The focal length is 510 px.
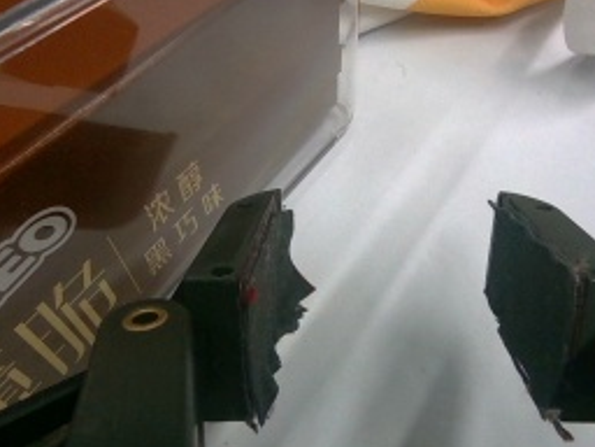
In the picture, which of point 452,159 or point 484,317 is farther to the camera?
point 452,159

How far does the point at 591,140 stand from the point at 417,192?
62 mm

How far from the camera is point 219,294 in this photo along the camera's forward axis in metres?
0.068

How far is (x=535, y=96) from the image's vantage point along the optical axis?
0.166 m

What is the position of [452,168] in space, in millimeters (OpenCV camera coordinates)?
(47, -17, 149)

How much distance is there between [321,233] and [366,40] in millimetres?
89

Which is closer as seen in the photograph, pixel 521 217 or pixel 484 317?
pixel 521 217

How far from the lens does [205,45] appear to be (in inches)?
3.65

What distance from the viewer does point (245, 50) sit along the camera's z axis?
0.103m

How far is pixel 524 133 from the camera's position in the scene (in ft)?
0.512

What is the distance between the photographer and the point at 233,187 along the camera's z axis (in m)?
0.120

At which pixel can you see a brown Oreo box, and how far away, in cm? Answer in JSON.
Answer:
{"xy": [24, 171], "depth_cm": 7.4}

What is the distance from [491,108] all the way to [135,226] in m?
0.122

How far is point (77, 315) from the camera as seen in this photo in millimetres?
95

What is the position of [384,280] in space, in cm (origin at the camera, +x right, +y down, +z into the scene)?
(2.3, 1.5, 12.8)

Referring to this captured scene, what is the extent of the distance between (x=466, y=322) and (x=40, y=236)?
0.092m

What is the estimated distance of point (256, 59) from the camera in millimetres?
107
